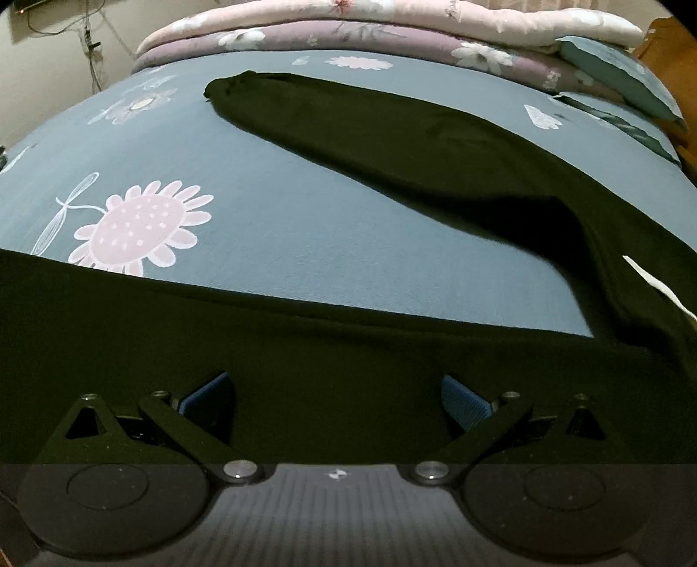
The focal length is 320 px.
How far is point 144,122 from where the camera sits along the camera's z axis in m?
0.385

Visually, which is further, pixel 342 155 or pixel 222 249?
pixel 342 155

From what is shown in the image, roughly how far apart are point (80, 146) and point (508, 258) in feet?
2.033

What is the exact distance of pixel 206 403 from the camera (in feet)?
0.348

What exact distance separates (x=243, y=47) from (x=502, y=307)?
1.108 meters

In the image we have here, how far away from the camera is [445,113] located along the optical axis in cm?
33.6

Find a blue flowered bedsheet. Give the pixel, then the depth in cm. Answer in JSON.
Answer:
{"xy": [304, 244], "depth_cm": 19.9}

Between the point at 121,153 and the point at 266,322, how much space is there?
35.2cm

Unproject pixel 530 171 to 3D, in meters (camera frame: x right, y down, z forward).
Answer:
(0.185, -0.125, 0.258)

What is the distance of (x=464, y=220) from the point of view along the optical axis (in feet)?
0.691

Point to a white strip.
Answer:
[654, 279]

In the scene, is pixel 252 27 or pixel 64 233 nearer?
pixel 64 233

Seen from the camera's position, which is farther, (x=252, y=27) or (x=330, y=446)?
(x=252, y=27)

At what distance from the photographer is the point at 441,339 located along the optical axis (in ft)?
0.465

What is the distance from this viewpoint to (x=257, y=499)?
0.158ft

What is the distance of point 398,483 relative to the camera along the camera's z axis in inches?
2.10

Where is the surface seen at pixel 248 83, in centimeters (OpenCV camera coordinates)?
(-14.0, -33.1, 40.4)

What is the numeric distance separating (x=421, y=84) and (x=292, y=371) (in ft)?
1.742

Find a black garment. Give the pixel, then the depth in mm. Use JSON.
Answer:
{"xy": [392, 144], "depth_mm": 276}

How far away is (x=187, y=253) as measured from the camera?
7.78 inches

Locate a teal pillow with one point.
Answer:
(618, 73)
